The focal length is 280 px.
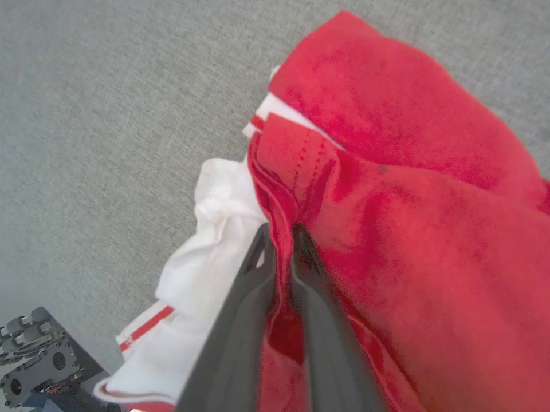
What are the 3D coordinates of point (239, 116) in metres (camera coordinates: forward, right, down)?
(0.113, -0.014, -0.036)

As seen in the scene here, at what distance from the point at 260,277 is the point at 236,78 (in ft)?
0.26

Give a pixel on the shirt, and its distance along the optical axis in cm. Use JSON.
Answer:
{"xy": [419, 229], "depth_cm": 8.6}

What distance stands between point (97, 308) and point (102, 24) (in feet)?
0.47

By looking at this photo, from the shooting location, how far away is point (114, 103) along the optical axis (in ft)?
0.43

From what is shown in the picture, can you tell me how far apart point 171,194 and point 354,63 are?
88 mm

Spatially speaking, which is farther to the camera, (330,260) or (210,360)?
(330,260)

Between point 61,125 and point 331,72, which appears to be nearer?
point 331,72

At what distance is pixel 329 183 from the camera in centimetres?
9.1

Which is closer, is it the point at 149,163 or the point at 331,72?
the point at 331,72

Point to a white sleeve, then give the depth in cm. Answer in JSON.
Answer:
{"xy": [213, 258], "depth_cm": 10.3}

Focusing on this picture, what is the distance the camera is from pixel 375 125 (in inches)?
3.60

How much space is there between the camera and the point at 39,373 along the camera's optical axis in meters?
0.16

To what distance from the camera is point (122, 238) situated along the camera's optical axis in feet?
0.43

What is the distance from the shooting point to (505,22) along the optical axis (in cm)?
9.1

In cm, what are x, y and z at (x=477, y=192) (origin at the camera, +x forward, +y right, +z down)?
(8.4, 6.0, -0.4)

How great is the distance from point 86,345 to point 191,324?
0.09 metres

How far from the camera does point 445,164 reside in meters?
0.09

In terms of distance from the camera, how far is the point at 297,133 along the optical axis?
93mm
